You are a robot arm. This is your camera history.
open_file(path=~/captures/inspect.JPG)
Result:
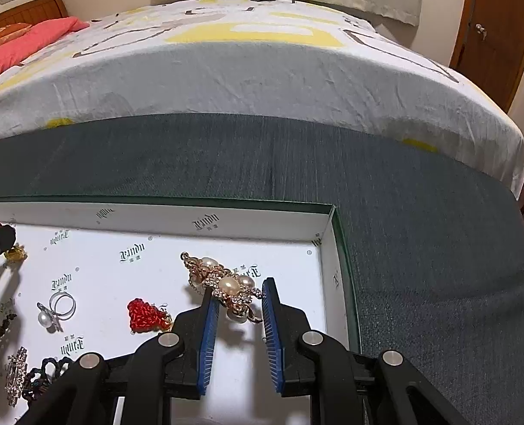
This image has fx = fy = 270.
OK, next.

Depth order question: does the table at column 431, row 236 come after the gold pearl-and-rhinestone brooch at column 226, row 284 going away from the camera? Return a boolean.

True

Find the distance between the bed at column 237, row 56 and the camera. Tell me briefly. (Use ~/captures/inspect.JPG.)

Close to 283mm.

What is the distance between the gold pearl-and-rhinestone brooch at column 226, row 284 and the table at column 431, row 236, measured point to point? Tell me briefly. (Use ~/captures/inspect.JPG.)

Somewhere around 184mm.

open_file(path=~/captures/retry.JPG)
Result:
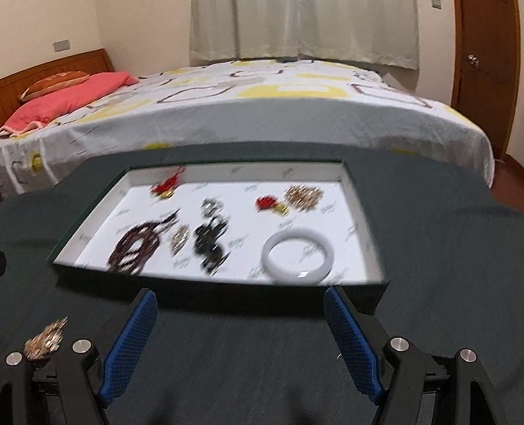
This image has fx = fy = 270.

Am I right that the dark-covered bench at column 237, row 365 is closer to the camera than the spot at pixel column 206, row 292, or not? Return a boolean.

True

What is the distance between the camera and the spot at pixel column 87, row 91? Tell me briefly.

1107mm, roughly.

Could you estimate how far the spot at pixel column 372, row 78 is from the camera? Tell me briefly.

Its depth is about 1159mm.

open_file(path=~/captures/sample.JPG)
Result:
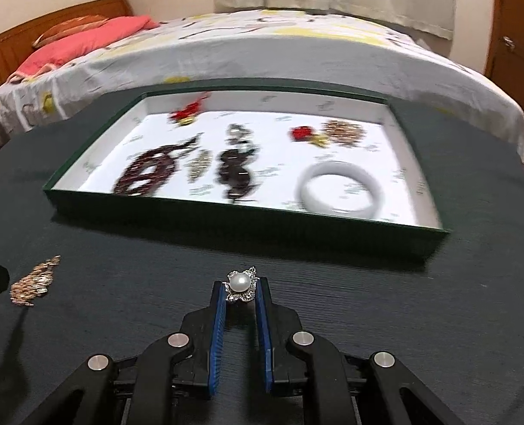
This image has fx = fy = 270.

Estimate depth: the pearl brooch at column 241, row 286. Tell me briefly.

It's roughly 125mm from the lens.

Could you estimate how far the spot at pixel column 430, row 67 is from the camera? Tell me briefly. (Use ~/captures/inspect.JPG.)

Around 341mm.

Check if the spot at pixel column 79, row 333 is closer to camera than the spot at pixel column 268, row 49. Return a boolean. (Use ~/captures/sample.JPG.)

True

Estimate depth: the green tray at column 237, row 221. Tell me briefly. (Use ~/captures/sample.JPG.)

Somewhere near 160mm.

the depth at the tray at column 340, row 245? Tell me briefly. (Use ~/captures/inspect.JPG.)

That's 137mm.

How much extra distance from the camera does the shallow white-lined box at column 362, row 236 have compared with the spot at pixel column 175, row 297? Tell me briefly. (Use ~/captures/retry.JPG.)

45mm more distance.

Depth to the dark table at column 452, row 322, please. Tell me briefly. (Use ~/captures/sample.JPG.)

Roughly 128mm.

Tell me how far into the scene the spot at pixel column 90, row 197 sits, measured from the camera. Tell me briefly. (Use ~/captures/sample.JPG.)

That's 170mm.

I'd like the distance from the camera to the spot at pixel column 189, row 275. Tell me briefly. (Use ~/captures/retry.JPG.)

237mm or so.

